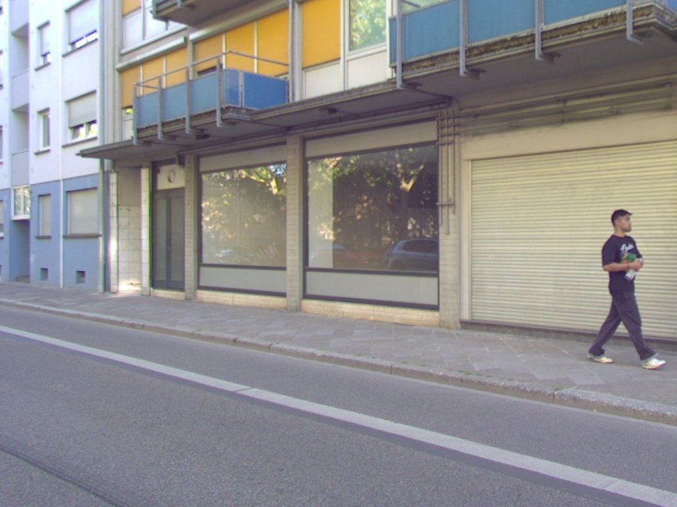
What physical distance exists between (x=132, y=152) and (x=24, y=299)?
5735 mm

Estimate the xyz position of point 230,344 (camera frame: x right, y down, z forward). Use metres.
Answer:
(-1.62, 1.35, 10.75)

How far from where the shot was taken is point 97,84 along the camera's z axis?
795 inches

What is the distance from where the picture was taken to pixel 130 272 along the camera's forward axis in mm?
19629

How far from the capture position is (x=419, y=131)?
1097 centimetres

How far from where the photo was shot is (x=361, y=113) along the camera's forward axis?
1173 centimetres

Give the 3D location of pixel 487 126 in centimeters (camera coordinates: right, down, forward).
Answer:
(224, -185, 979)

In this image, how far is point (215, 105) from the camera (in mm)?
12821

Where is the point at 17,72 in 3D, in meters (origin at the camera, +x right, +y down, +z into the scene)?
(-11.76, -6.57, 26.43)

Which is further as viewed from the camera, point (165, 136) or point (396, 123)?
point (165, 136)

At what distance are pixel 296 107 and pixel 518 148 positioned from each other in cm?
414

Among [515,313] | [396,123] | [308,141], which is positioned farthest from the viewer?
[308,141]

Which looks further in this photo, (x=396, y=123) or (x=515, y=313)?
(x=396, y=123)

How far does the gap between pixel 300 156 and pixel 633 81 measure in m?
6.82

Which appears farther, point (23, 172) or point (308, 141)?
point (23, 172)

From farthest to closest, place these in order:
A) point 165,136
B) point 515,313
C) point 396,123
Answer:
point 165,136 > point 396,123 > point 515,313

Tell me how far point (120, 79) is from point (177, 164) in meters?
4.36

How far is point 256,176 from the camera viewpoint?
651 inches

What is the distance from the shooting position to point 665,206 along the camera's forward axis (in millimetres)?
7868

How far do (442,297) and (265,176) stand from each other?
7303 millimetres

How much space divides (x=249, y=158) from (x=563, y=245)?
307 inches

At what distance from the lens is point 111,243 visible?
19.6 metres

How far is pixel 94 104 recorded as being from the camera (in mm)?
20667
